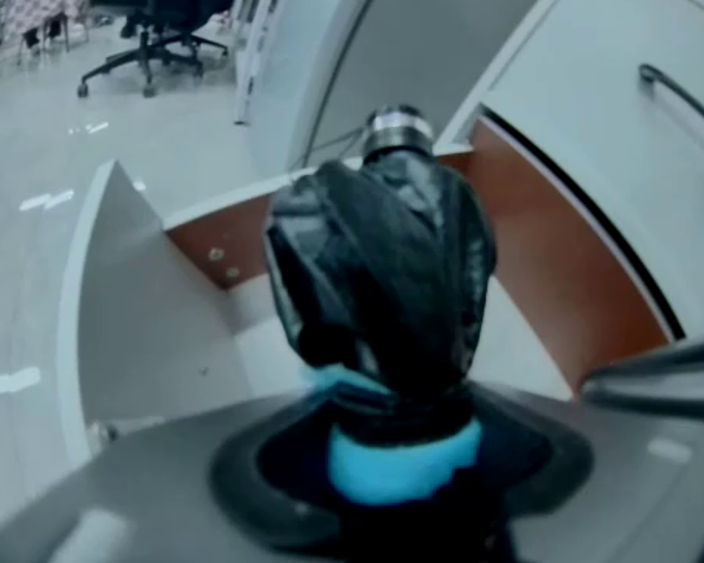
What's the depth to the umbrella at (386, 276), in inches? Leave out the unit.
2.2
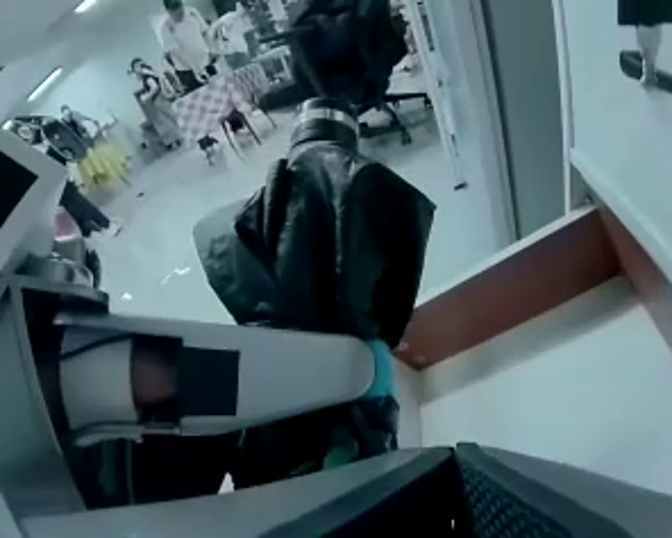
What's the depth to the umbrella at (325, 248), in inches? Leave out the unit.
5.8
